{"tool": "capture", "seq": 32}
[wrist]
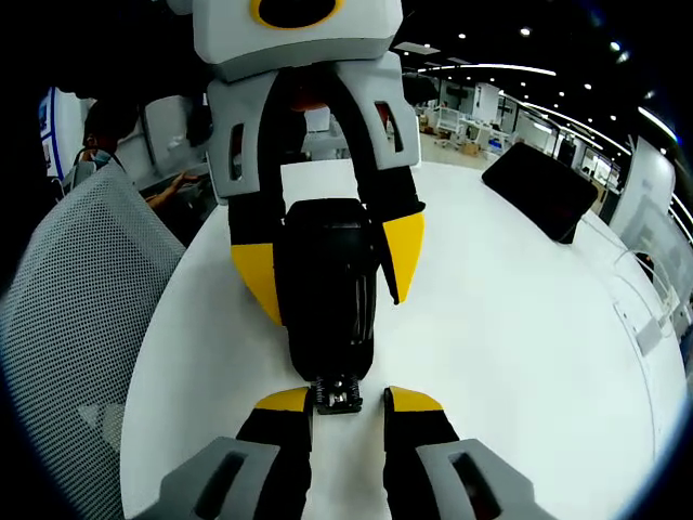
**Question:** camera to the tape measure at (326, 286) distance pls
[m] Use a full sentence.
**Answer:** From the viewpoint of this photo, the tape measure at (326, 286) is 0.099 metres away.

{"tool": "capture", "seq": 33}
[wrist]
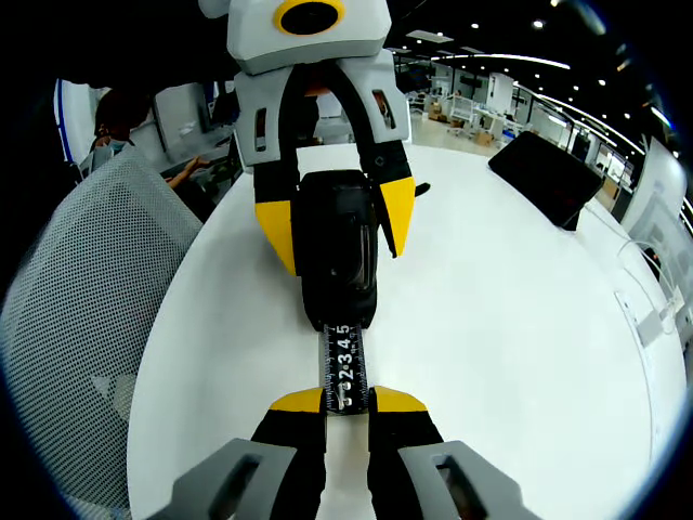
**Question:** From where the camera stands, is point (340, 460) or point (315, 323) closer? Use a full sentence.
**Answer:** Of point (340, 460) and point (315, 323), the camera is closer to point (340, 460).

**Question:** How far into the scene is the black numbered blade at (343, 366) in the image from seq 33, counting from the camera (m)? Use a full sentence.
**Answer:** The scene depth at the black numbered blade at (343, 366) in the image from seq 33 is 0.123 metres.

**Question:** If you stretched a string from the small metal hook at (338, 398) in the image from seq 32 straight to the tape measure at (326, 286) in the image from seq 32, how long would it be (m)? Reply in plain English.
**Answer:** Straight-line distance, the small metal hook at (338, 398) in the image from seq 32 to the tape measure at (326, 286) in the image from seq 32: 0.062 metres.

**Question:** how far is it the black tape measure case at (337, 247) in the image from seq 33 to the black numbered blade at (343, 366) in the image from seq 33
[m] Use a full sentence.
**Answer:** Going straight from the black tape measure case at (337, 247) in the image from seq 33 to the black numbered blade at (343, 366) in the image from seq 33 covers 0.067 metres.

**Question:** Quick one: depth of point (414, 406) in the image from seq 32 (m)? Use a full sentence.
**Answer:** Point (414, 406) in the image from seq 32 is at a depth of 0.083 metres.

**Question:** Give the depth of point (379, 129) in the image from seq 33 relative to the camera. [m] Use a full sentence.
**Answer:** Relative to the camera, point (379, 129) in the image from seq 33 sits at a depth of 0.106 metres.

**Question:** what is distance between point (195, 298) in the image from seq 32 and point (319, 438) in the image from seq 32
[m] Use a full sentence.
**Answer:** A straight line from point (195, 298) in the image from seq 32 to point (319, 438) in the image from seq 32 would be 0.161 metres long.

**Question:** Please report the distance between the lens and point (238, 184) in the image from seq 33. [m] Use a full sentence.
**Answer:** The z-distance from the camera to point (238, 184) in the image from seq 33 is 0.333 metres.

